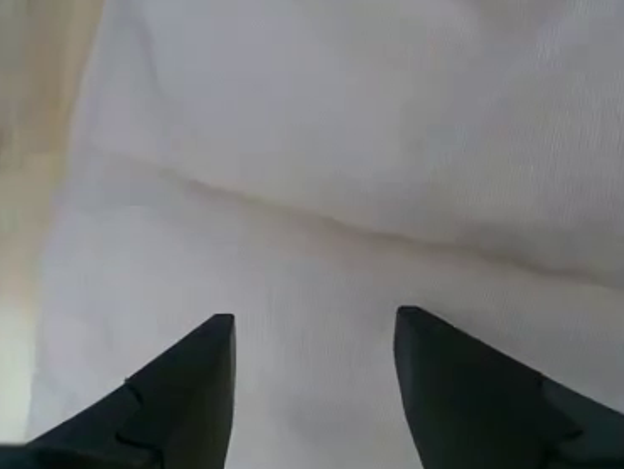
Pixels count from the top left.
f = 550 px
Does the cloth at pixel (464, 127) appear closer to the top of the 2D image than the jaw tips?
Yes.
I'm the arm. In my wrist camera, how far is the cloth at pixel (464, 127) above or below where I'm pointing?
Estimate: 3.9 centimeters up.
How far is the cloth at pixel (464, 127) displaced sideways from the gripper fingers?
3.3 centimeters to the right, roughly.
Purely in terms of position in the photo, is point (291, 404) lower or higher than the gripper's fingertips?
Point (291, 404) is lower in the photo.
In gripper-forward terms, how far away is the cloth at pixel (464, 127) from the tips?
Looks like 2.5 centimeters.
